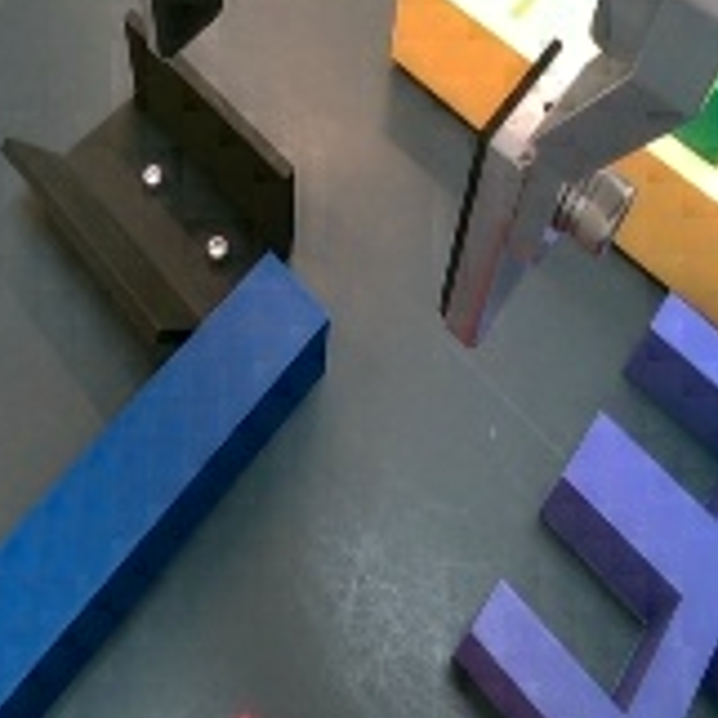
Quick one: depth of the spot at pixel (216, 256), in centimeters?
33.5cm

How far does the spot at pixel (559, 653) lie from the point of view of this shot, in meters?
0.264m

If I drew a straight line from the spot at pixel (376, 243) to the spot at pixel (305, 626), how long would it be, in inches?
5.9in

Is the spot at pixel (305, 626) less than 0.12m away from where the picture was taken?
no

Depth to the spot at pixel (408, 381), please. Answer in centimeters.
33.5cm

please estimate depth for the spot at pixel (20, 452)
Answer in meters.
0.300m

